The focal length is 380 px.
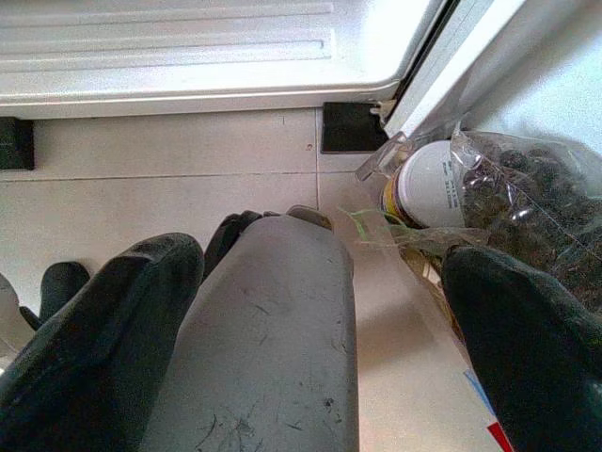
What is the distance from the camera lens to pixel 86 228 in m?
0.555

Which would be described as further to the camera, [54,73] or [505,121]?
[54,73]

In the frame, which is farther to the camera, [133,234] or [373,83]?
[133,234]

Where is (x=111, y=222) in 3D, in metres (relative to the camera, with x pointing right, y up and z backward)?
(-0.278, -0.002, -0.554)

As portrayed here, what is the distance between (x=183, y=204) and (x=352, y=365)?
1.561 feet

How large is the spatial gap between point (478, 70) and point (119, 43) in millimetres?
404

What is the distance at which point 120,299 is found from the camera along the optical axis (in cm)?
6.5

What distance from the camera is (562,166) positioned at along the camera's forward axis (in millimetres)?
212

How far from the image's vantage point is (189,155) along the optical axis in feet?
1.818

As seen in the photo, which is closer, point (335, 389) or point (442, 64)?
point (335, 389)

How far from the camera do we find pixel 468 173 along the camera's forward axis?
0.826 feet

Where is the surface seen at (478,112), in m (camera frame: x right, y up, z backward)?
(0.128, 0.079, -0.276)

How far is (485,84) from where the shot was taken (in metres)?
0.244

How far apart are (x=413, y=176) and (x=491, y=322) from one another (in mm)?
227

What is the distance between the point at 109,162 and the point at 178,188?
109 millimetres

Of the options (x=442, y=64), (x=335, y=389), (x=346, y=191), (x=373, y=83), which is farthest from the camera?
(x=346, y=191)

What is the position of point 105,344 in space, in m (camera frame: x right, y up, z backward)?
(-0.031, -0.019, -0.060)

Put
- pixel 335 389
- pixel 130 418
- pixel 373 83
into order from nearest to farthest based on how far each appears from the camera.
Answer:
pixel 130 418, pixel 335 389, pixel 373 83

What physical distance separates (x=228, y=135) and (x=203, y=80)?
112 mm

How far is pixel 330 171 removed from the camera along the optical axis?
1.800 ft

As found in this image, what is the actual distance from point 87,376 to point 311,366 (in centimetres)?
6.7

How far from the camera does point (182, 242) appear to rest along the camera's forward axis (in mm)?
95

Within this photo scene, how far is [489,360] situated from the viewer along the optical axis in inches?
3.20
